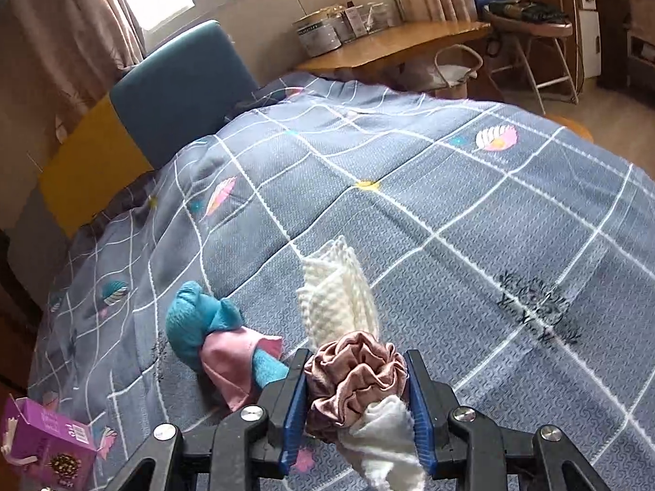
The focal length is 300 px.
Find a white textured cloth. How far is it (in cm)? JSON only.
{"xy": [344, 299], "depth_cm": 11.8}
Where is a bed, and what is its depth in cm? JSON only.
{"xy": [527, 212], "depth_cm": 22.5}
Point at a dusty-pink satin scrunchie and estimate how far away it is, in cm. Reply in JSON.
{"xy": [353, 384], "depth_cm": 9.7}
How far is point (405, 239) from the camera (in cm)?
25.4
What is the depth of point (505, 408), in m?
0.154
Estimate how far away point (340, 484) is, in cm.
16.1
